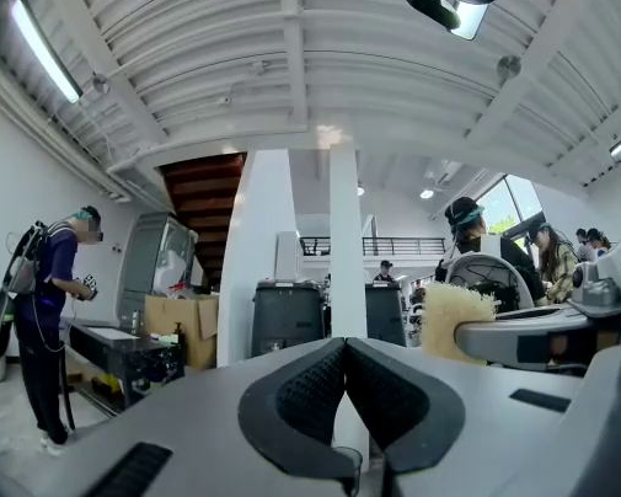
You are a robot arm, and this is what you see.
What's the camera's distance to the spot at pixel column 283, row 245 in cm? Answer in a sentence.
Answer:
It's roughly 293 centimetres from the lens.
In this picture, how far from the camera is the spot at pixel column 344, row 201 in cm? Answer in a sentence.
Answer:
It's 141 centimetres away.
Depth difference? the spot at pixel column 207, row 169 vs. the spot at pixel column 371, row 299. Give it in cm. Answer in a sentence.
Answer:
I'd say 73 centimetres.
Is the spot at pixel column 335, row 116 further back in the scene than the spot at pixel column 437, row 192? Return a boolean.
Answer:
false
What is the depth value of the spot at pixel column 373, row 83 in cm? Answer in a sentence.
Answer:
It's about 135 centimetres away.
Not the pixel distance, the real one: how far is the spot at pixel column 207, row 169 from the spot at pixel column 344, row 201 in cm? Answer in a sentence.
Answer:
It comes to 205 centimetres.
